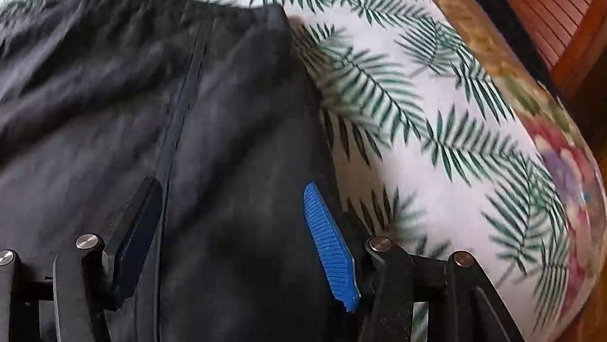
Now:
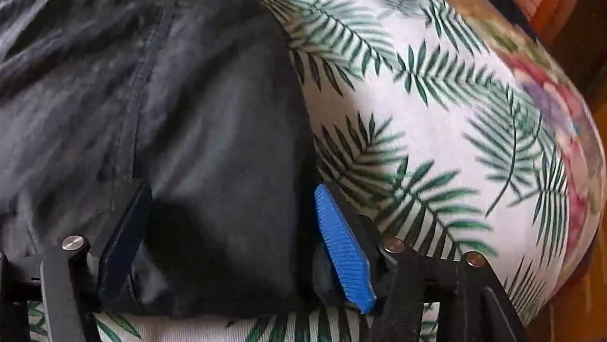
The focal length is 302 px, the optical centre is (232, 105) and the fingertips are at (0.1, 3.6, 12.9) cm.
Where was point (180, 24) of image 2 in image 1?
[211, 78]
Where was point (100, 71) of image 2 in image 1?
[125, 128]
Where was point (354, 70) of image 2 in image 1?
[383, 137]
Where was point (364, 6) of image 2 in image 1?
[397, 61]
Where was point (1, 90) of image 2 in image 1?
[17, 132]
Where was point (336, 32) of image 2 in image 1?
[367, 90]
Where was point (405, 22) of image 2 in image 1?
[436, 81]
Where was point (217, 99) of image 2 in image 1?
[247, 171]
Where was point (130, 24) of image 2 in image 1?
[157, 73]
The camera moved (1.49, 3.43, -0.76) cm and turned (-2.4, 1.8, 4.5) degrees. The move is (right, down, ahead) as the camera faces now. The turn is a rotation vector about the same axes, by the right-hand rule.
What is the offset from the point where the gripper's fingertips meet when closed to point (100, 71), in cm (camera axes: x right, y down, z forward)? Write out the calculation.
In image 1: (125, 128)
Lens distortion: too large to triangulate
Depth ≈ 17.7 cm
Right of the camera ≈ -8.4 cm
Down from the camera ≈ -2.2 cm
Offset = (right, down, depth) − fingertips = (-8.4, -2.2, 17.7) − (0.1, 3.6, 12.9) = (-8.5, -5.8, 4.8) cm
Between the fingers? no
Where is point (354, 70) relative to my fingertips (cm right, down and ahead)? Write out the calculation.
In image 1: (383, 137)
Lens distortion: too large to triangulate
Depth ≈ 22.2 cm
Right of the camera ≈ 9.6 cm
Down from the camera ≈ -2.7 cm
Offset = (right, down, depth) − fingertips = (9.6, -2.7, 22.2) − (0.1, 3.6, 12.9) = (9.5, -6.3, 9.3) cm
Between the fingers? no
